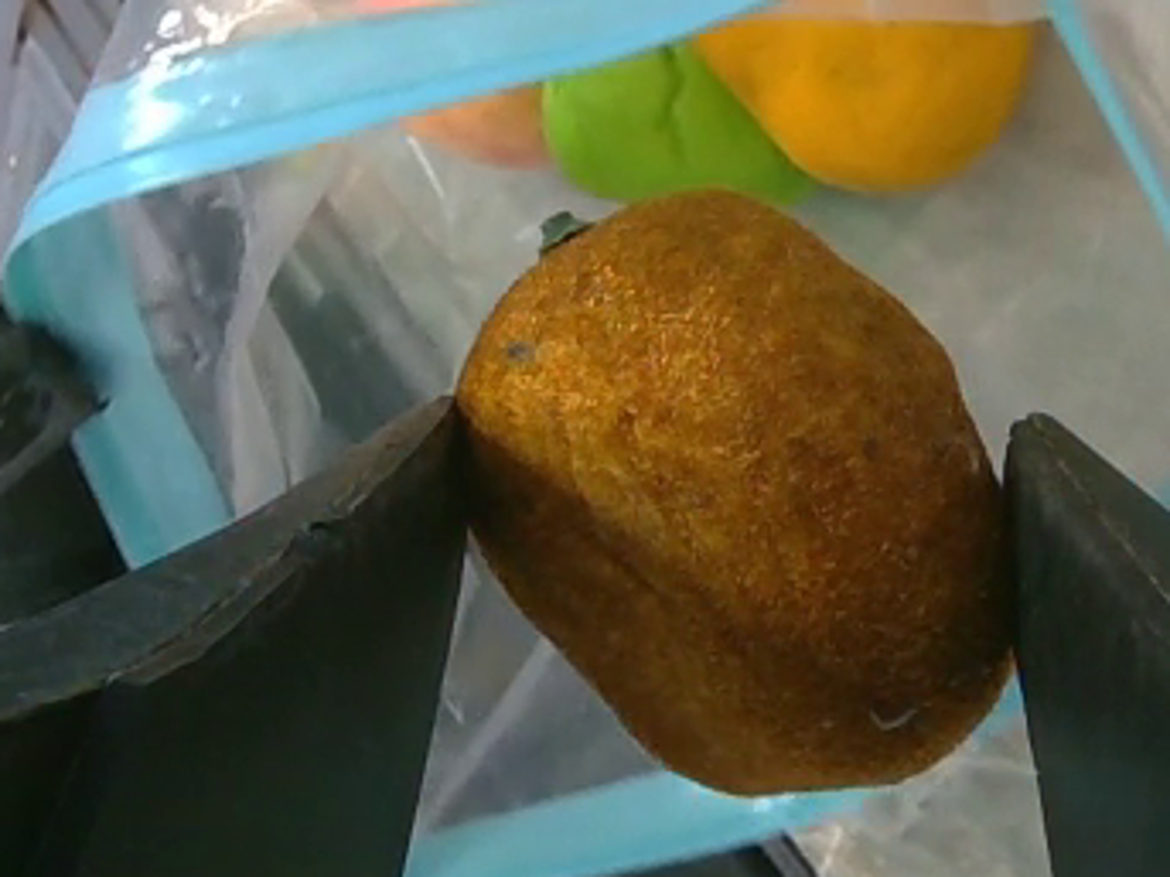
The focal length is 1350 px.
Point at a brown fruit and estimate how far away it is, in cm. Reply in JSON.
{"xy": [748, 547], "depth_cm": 12.3}
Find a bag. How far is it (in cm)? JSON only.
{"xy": [1141, 298], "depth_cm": 28.2}
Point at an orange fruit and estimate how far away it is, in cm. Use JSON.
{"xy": [885, 93], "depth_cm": 25.6}
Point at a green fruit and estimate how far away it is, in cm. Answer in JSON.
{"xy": [653, 127], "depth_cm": 28.6}
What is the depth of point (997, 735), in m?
0.317
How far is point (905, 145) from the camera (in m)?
0.263
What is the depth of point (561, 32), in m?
0.154
